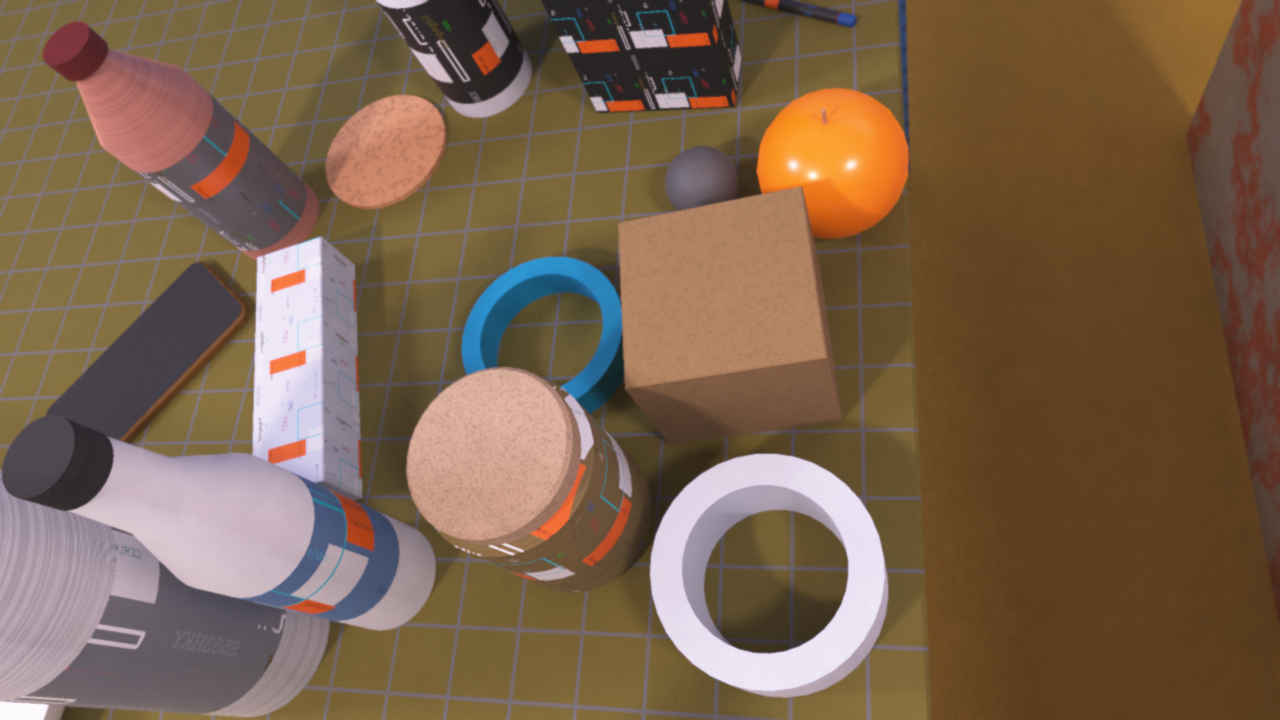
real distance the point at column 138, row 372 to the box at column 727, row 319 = 43.3 cm.
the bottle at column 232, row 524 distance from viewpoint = 36.8 cm.
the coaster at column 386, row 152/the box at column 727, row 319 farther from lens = The coaster.
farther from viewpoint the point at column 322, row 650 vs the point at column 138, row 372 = The point at column 138, row 372.
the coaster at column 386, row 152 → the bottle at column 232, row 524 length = 34.7 cm.
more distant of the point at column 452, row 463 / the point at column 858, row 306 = The point at column 858, row 306.
